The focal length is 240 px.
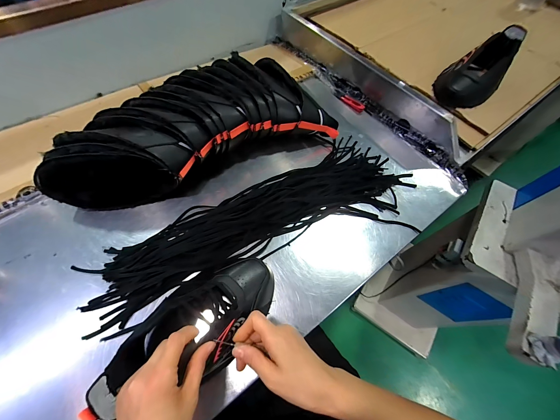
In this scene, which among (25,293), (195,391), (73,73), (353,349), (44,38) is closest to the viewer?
(195,391)

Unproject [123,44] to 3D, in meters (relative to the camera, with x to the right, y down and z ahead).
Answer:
(-0.390, -0.414, 0.590)

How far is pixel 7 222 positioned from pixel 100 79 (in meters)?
0.410

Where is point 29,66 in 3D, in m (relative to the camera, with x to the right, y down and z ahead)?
(-0.530, -0.304, 0.499)

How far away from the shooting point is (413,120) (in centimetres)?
54.1

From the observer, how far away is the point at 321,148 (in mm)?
537

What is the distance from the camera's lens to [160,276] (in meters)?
0.377

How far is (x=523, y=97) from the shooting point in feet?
1.816

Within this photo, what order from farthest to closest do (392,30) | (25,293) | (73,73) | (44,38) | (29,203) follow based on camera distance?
(392,30) > (73,73) > (44,38) > (29,203) > (25,293)

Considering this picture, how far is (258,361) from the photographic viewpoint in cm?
26.7

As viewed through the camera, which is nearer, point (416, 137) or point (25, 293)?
point (25, 293)

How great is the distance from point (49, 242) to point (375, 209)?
23.31 inches

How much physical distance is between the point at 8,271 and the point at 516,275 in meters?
0.957

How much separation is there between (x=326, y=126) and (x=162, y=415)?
0.525 meters

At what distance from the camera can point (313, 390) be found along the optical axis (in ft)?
0.813

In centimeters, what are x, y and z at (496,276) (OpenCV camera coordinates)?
(47.9, 14.8, 52.4)

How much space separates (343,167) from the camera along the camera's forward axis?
0.504 m

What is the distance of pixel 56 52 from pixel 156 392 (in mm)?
703

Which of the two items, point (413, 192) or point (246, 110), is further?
point (413, 192)

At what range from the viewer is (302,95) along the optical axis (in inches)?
18.38

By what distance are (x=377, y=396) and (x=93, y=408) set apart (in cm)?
29.9

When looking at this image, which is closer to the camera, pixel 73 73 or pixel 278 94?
pixel 278 94

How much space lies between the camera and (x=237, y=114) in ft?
1.426
